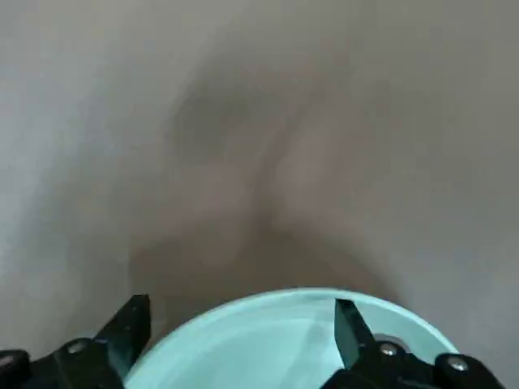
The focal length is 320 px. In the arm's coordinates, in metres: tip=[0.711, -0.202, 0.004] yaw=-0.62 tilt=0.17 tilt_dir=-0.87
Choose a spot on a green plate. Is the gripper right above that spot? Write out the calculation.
Green plate: at (268, 339)
Going straight down, the gripper lands at: (244, 300)
Error right in the image ~ 0.011 m
Error up in the image ~ -0.018 m
Image right, in the arm's axes = (cos(yaw), sin(yaw)) = (cos(-0.62), sin(-0.62)) = (0.814, -0.581)
Image up, in the arm's axes = (-sin(yaw), cos(yaw)) = (0.581, 0.814)
Move = error right * image right + error up * image up = 0.011 * (0.814, -0.581) + (-0.018) * (0.581, 0.814) = (-0.002, -0.021) m
Target = tip + move = (0.711, -0.202) + (-0.002, -0.021) = (0.709, -0.223) m
Length of the move = sqrt((-0.002)**2 + (-0.021)**2) = 0.021 m
Lined up (within 0.02 m)? 0.021 >= 0.02, so no
